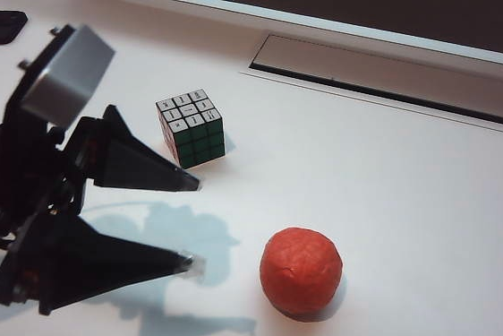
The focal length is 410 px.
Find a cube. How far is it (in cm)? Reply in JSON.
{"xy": [191, 121], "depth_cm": 43.7}
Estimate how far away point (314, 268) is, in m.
0.323
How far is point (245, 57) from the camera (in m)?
0.602
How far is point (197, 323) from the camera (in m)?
0.363
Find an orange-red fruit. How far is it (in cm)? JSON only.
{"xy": [301, 263], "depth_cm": 32.4}
